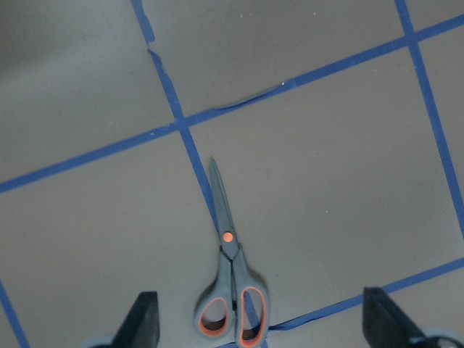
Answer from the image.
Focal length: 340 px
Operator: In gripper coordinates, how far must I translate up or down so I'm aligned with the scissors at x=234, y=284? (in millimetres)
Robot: Move the gripper 75 millimetres down.
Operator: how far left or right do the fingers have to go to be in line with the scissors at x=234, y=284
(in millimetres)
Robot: 13 millimetres to the left, approximately.
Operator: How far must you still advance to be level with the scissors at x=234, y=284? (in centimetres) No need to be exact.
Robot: Close to 18 centimetres.
